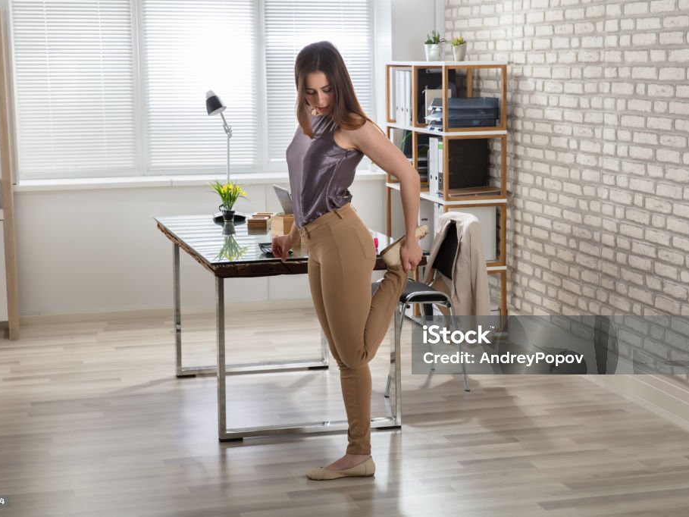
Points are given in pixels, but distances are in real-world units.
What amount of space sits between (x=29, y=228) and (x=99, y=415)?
6.96 feet

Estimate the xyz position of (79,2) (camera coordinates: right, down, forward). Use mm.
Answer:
(-1704, -1648, 6086)

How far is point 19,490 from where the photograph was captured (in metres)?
3.41

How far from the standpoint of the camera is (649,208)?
4.23 meters

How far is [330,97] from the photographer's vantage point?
10.6ft

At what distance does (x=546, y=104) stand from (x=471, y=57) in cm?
111

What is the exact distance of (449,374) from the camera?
4.88 metres

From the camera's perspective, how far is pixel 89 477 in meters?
3.51

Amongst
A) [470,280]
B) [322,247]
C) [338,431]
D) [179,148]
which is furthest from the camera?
[179,148]

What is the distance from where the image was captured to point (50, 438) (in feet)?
12.9

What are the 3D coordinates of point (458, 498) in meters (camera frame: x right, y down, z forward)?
(0.40, 0.84, 3.31)

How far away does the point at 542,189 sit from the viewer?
519 centimetres

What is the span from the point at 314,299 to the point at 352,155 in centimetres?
55

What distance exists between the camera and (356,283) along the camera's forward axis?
10.9 feet

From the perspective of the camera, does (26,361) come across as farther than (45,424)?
Yes

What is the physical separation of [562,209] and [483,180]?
837 mm

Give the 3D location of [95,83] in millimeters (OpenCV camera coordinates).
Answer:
(-1628, -1144, 6188)

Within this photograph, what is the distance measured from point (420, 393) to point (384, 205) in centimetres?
229

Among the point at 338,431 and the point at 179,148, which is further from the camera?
the point at 179,148

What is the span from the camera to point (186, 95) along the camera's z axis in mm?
6365

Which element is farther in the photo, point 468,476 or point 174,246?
point 174,246

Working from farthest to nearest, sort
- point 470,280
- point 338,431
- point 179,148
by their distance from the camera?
1. point 179,148
2. point 470,280
3. point 338,431

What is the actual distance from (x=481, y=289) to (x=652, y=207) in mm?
925
